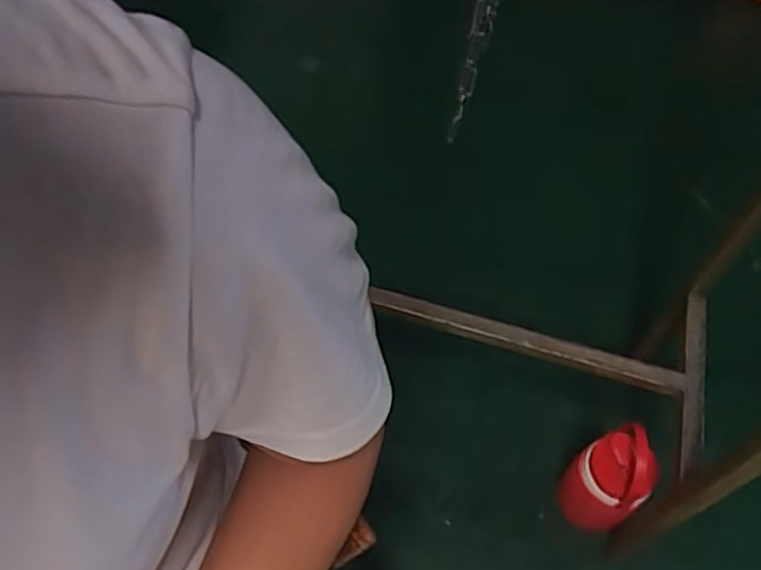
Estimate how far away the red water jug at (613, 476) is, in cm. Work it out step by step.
Edge pixels: (561, 513), (649, 443)
True size ≈ 19.2 cm
Size in pixels = √((649 − 561)² + (513 − 443)²) = 112 px
Focal length ≈ 700 px
Depth = focal length × true size / size in pixels = 700 × 19.2 / 112 = 120.0 cm
